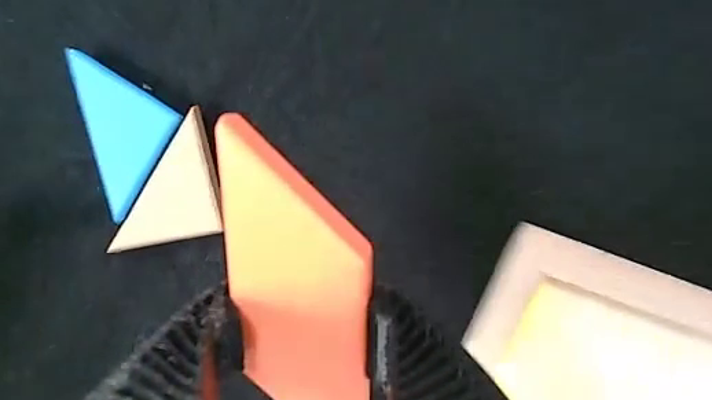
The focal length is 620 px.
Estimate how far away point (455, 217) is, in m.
0.185
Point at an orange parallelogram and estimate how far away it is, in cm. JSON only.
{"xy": [300, 261], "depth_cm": 12.6}
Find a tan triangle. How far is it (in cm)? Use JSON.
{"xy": [178, 204], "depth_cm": 18.3}
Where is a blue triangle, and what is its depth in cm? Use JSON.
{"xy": [131, 127], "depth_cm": 18.1}
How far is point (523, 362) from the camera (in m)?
0.187
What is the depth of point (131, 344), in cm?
20.3
